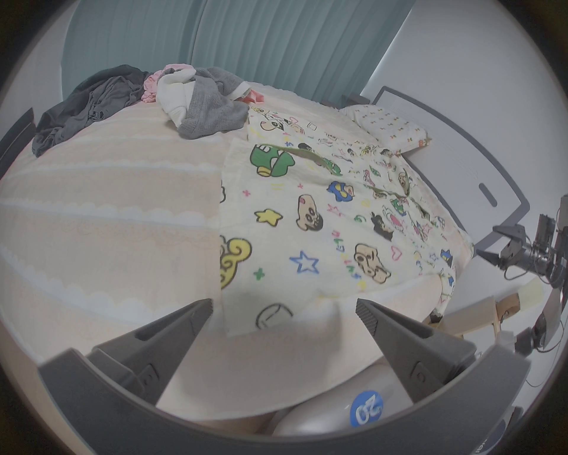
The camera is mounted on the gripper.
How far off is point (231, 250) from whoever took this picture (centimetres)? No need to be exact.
11 centimetres
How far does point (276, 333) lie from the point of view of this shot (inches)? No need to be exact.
4 inches
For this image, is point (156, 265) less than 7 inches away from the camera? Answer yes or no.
yes
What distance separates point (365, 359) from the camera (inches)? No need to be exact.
4 inches
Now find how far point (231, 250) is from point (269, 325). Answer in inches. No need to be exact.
2 inches
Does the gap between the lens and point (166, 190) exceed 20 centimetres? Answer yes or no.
no
